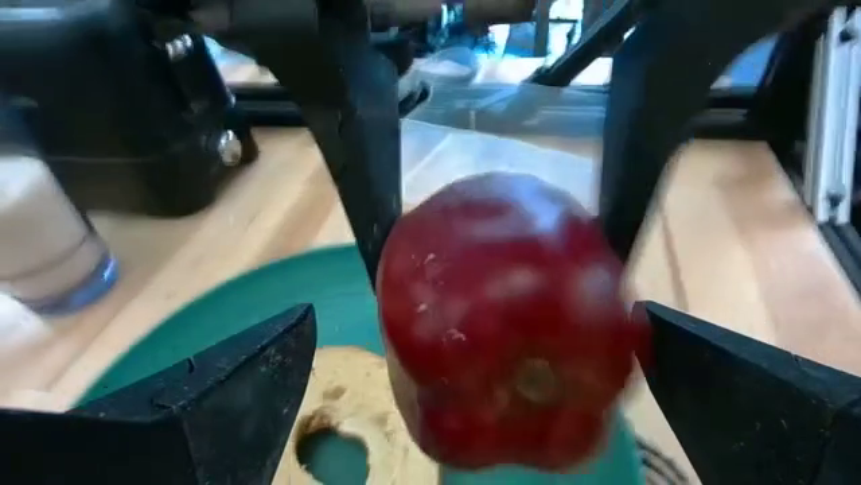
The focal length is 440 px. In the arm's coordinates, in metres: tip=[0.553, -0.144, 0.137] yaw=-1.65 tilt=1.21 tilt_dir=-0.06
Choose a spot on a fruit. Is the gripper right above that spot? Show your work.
Fruit: pixel (515, 336)
Where the gripper would land: (475, 323)
Error right in the picture ~ 0.006 m
Error up in the picture ~ -0.019 m
Picture right, in the arm's axes = (cos(yaw), sin(yaw)) = (cos(-1.65), sin(-1.65)) = (-0.079, -0.997)
Picture up, in the arm's axes = (-sin(yaw), cos(yaw)) = (0.997, -0.079)
Move = error right * picture right + error up * picture up = 0.006 * (-0.079, -0.997) + (-0.019) * (0.997, -0.079) = (-0.019, -0.004) m
New position = tip + move = (0.553, -0.144) + (-0.019, -0.004) = (0.534, -0.148) m
Length of the move = sqrt((-0.019)**2 + (-0.004)**2) = 0.019 m
Lined up (within 0.02 m)? 0.019 < 0.02, so yes
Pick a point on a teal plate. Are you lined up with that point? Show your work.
Teal plate: pixel (318, 278)
Where the gripper would land: (475, 323)
Error right in the picture ~ -0.089 m
Error up in the picture ~ 0.121 m
Picture right, in the arm's axes = (cos(yaw), sin(yaw)) = (cos(-1.65), sin(-1.65)) = (-0.079, -0.997)
Picture up, in the arm's axes = (-sin(yaw), cos(yaw)) = (0.997, -0.079)
Move = error right * picture right + error up * picture up = -0.089 * (-0.079, -0.997) + 0.121 * (0.997, -0.079) = (0.128, 0.079) m
New position = tip + move = (0.553, -0.144) + (0.128, 0.079) = (0.681, -0.065) m
Length of the move = sqrt(0.128**2 + 0.079**2) = 0.150 m
Lined up (within 0.02 m)? 0.150 >= 0.02, so no
